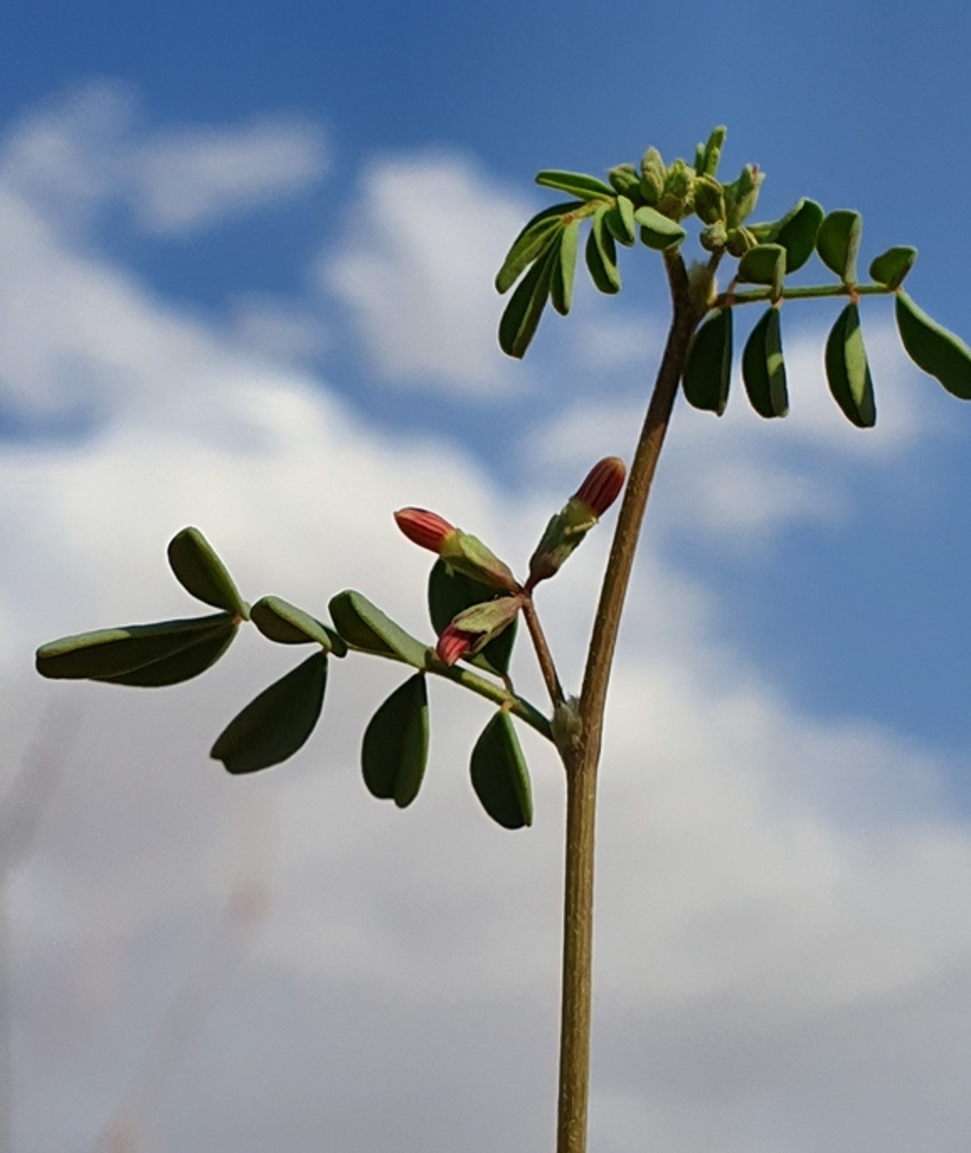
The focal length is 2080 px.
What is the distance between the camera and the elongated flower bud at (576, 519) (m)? Around 0.122 m.
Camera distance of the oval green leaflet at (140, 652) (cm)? Roughly 12.3 cm from the viewpoint.
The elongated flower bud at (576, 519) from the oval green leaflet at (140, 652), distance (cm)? approx 2.7 cm
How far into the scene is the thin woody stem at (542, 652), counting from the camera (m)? 0.119 m from the camera.
